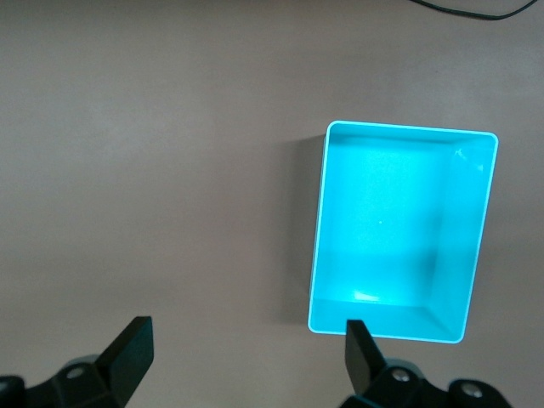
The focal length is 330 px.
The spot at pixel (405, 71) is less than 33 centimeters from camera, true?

no

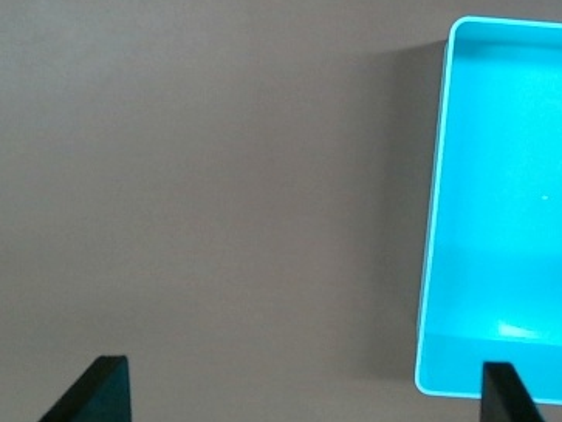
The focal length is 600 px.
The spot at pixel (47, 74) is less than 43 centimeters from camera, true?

no

